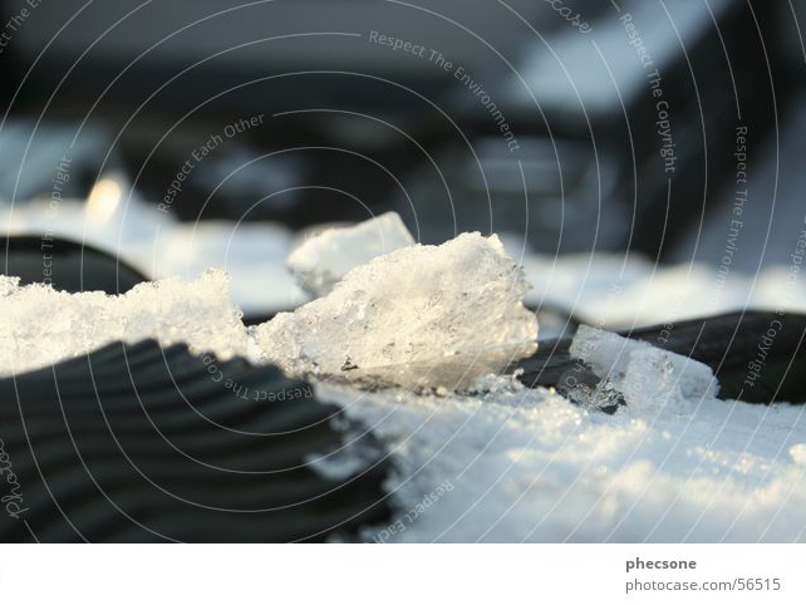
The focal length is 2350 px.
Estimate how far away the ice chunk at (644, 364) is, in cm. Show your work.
Endpoints: (569, 349), (714, 398)
True span ≈ 4.6 cm
Apparent span = √((714 - 569)² + (398 - 349)²) = 153 px
Depth = focal length · true span / apparent span = 2350 · 4.6 / 153 = 70.7 cm
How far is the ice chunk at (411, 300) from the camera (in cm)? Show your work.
Endpoints: (262, 358), (528, 285)
True span ≈ 8.3 cm
Apparent span = √((528 - 262)² + (358 - 285)²) = 276 px
Depth = focal length · true span / apparent span = 2350 · 8.3 / 276 = 70.7 cm
